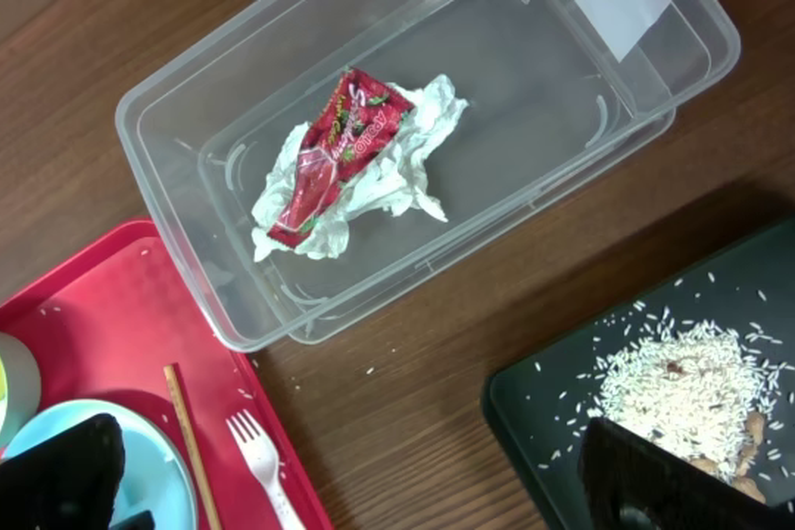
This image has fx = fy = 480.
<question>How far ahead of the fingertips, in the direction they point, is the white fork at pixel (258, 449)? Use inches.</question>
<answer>About 7.7 in.</answer>
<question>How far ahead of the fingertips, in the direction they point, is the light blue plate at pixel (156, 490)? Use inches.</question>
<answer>About 7.6 in.</answer>
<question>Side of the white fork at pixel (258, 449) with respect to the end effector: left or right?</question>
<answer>Left.</answer>
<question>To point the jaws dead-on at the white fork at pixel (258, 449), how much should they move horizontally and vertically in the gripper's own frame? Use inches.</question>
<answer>Left: 2.8 in and down: 8.1 in.</answer>
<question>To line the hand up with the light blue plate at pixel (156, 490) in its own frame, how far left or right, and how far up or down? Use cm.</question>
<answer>Left: 15.4 cm and down: 24.7 cm.</answer>
